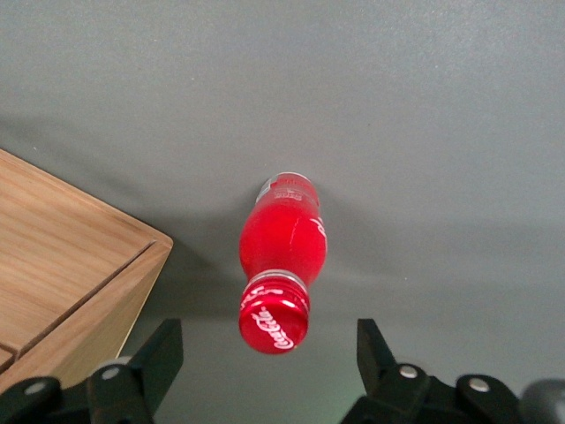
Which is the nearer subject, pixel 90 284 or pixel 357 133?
pixel 90 284

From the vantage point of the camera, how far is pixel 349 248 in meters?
0.314

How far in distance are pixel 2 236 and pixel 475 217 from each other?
1.163 ft

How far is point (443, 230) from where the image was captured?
308mm

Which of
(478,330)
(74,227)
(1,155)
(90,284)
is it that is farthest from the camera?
(478,330)

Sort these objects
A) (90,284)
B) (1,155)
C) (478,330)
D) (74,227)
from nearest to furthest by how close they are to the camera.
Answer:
(90,284)
(74,227)
(1,155)
(478,330)

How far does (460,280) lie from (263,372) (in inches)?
8.59

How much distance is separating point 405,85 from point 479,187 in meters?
0.111

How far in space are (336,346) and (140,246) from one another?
8.40 inches

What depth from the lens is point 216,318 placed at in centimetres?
33.7

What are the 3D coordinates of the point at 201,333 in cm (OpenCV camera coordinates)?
(-8.6, 12.2, 34.2)

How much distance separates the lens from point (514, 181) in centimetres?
29.3

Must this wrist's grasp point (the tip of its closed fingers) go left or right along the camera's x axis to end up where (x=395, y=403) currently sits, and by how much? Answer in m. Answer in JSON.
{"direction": "right", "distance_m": 0.037}

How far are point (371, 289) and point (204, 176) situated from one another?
18.7cm

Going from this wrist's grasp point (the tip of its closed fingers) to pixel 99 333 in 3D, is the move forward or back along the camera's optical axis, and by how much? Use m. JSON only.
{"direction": "forward", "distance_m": 0.041}

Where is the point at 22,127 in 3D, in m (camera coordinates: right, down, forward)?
(-0.224, -0.072, 0.286)

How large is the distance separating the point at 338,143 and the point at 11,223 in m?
0.239

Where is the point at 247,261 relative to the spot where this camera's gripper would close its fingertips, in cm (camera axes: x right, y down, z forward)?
(-1.0, -2.8, 2.1)

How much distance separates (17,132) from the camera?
0.287 meters

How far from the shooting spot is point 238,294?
12.94 inches

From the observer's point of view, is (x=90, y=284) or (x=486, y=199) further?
(x=486, y=199)

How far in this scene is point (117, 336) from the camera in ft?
0.868

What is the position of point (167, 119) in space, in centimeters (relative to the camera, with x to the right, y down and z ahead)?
(-9.9, -7.7, 28.2)

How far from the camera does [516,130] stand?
0.281 metres

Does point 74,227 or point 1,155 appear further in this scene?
point 1,155

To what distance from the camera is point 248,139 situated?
286mm

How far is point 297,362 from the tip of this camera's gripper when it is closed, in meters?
0.222
